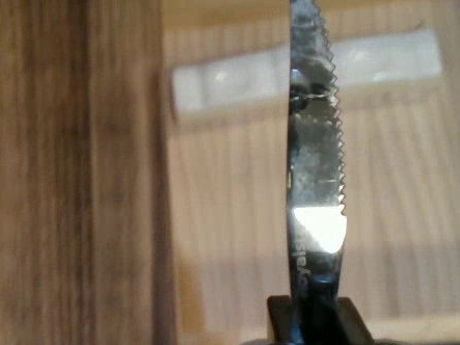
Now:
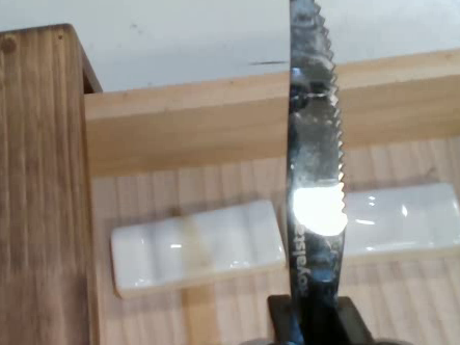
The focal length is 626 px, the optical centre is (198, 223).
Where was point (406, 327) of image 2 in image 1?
[393, 144]
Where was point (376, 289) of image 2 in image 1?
[370, 114]
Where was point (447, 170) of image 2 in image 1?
[432, 23]
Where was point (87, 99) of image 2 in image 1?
out of view
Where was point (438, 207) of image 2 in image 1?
[423, 49]
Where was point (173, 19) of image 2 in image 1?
out of view
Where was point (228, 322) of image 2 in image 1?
[259, 139]
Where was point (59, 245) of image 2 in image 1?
[141, 54]
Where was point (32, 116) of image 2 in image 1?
out of view
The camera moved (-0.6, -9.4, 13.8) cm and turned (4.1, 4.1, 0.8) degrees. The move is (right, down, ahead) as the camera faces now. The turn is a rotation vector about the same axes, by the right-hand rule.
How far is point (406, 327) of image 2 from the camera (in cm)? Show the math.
Match in image 1: (393, 144)
Lens distortion: small
With the camera's turn undone = (393, 144) rotated by (-4.1, -4.1, -0.8) degrees = (343, 188)
Shift in y = 188 − 327 = -139 px
Pixels from centre = 188 − 223 = -35 px
Depth = (focal length × move down − pixels from centre × move ahead) ÷ shift = (626 × (-9.4) − (-35) × 13.8) ÷ (-139) = (-5884.4 − (-483)) ÷ (-139) = -5401.4 ÷ (-139) = 38.9 cm
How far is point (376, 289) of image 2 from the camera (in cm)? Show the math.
Match in image 1: (370, 114)
Lens distortion: small
With the camera's turn undone = (370, 114) rotated by (-4.1, -4.1, -0.8) degrees = (320, 159)
Shift in y = 159 − 289 = -130 px
Pixels from centre = 159 − 223 = -64 px
Depth = (focal length × move down − pixels from centre × move ahead) ÷ shift = (626 × (-9.4) − (-64) × 13.8) ÷ (-130) = (-5884.4 − (-883.2)) ÷ (-130) = -5001.2 ÷ (-130) = 38.5 cm
